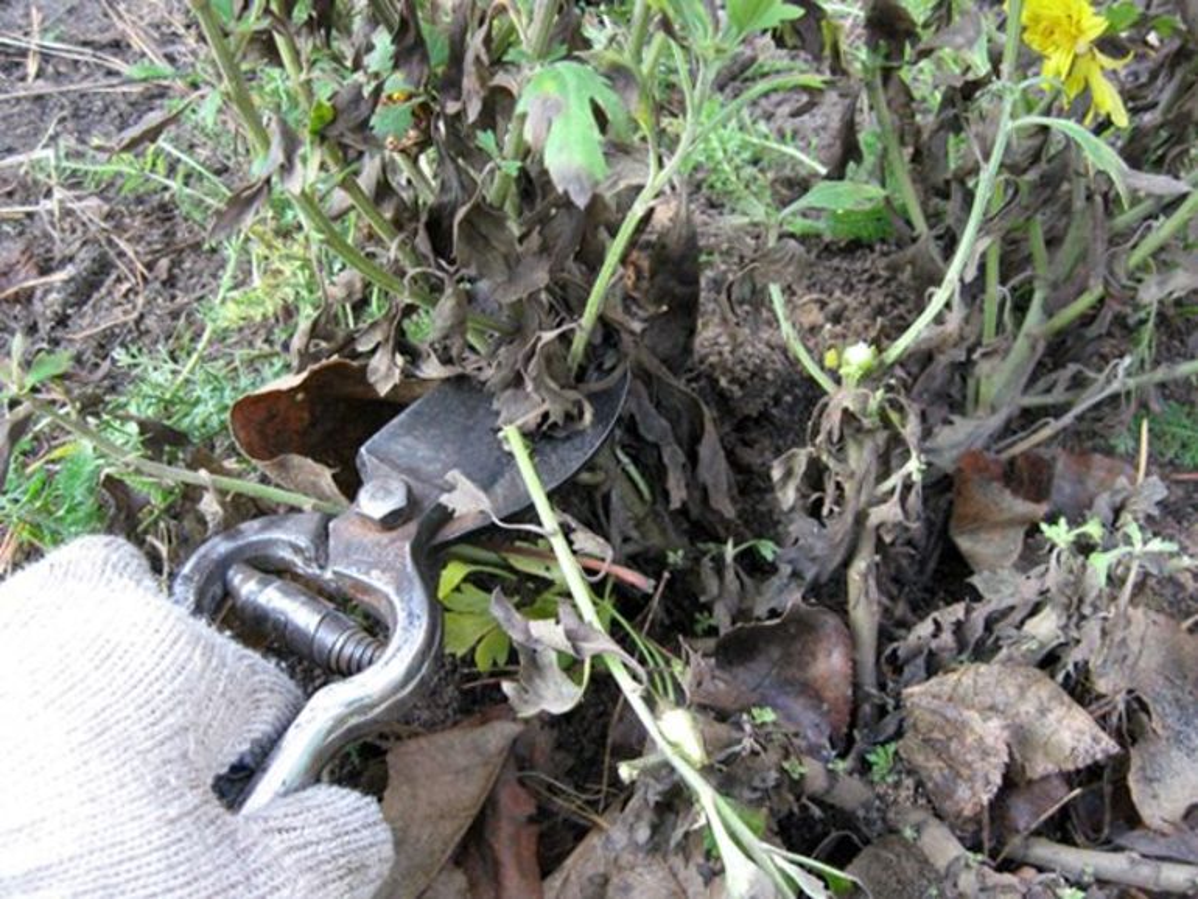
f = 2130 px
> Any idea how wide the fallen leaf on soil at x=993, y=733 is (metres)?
0.033 m
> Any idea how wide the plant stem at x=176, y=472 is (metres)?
0.003 m
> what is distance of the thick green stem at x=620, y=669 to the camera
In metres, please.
0.474 m
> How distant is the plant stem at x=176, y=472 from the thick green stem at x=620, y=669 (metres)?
0.129 m
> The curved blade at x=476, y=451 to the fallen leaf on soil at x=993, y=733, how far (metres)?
0.141 m
